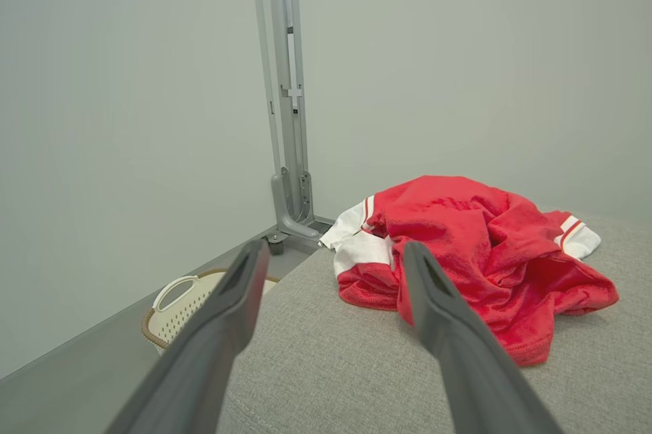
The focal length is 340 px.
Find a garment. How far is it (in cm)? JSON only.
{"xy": [476, 252], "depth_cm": 27.5}
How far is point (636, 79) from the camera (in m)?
0.61
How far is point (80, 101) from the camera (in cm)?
62.0
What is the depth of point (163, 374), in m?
0.06
